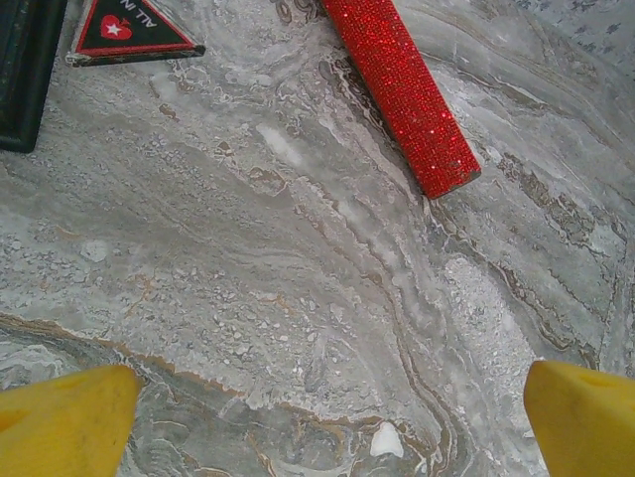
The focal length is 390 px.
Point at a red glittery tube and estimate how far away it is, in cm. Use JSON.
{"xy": [402, 89], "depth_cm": 24.5}
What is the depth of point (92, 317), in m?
0.169
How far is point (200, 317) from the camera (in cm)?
18.9
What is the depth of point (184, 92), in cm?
21.5
